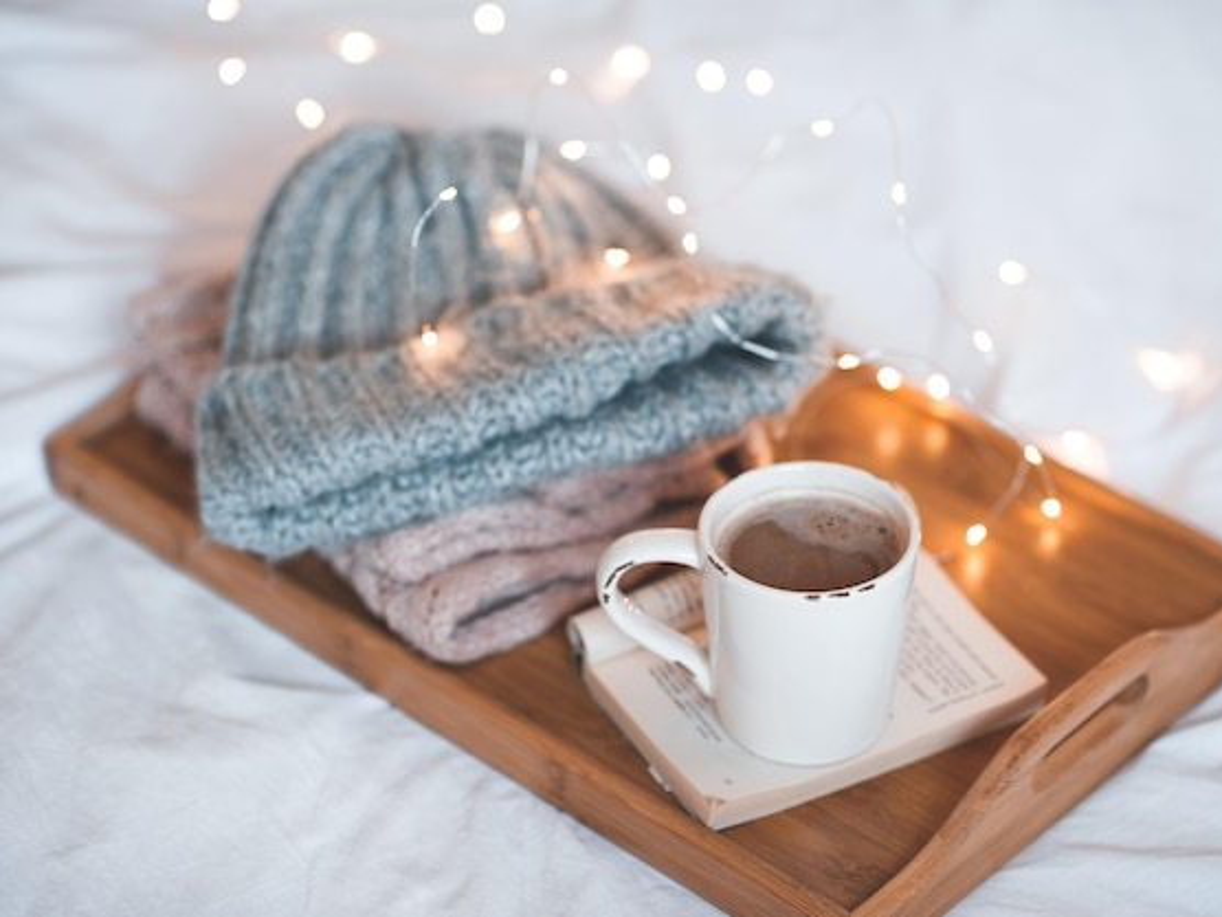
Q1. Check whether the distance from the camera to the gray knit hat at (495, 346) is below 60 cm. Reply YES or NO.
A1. NO

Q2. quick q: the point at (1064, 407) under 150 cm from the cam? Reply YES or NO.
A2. YES

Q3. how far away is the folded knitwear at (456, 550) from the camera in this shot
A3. 102.7 cm

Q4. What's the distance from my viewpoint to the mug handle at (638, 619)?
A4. 95.9 cm

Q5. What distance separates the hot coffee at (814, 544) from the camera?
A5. 94.2 cm

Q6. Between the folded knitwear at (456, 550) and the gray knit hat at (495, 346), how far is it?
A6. 8.9 cm

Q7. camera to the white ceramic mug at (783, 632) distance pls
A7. 91.3 cm

